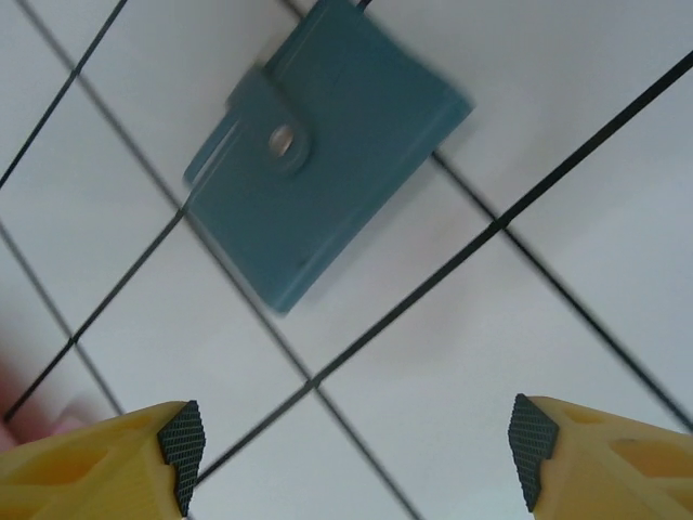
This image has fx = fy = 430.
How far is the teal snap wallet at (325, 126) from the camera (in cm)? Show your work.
True size ≈ 10.5 cm
Opposite edges: (219, 245), (398, 47)
Apparent size = √((398 − 219)² + (245 − 47)²) = 267 px
Distance from the camera = focal length × true size / apparent size = 430 × 10.5 / 267 = 16.9 cm
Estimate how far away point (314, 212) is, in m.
0.160
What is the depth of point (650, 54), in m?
0.138
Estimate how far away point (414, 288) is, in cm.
16.7
